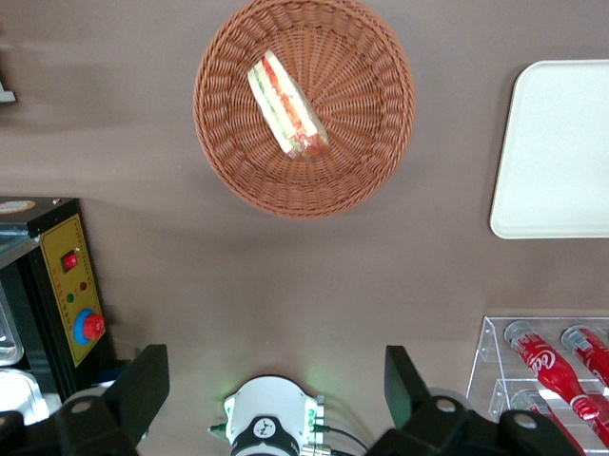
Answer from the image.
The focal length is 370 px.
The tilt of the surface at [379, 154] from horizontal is 61°.
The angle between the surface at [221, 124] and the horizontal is 56°.
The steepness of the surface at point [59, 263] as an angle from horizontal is 90°.
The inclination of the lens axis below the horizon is 69°.
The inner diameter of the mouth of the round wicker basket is 275 mm.
